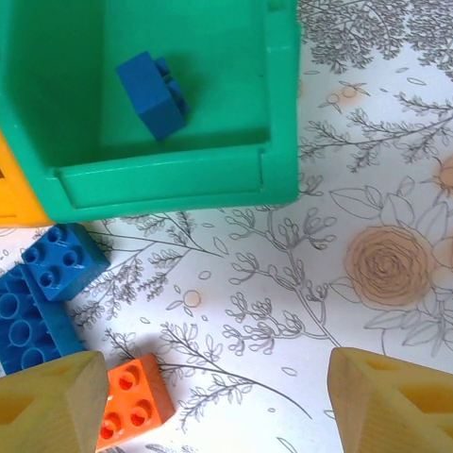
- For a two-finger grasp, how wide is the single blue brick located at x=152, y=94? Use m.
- 0.025 metres.
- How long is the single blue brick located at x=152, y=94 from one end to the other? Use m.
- 0.042 metres.
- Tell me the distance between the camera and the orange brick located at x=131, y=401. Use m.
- 0.167 metres.
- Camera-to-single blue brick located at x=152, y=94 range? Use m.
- 0.179 metres.
